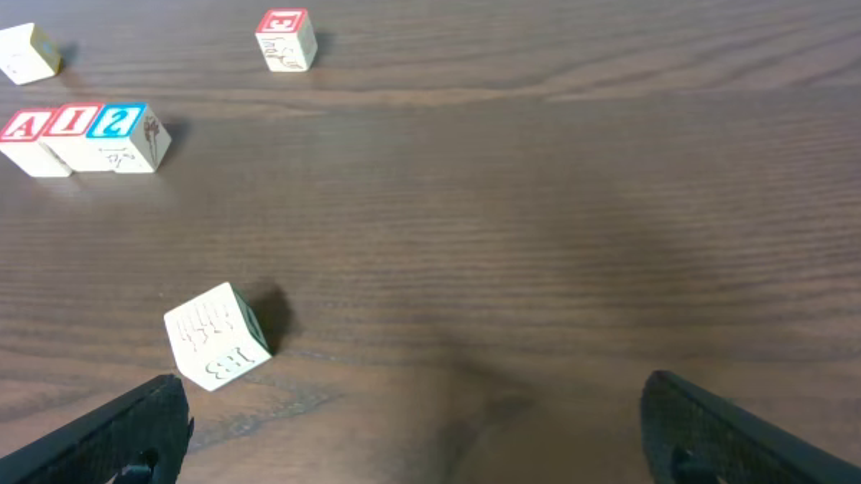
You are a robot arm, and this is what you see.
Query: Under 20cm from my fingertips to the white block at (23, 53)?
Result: No
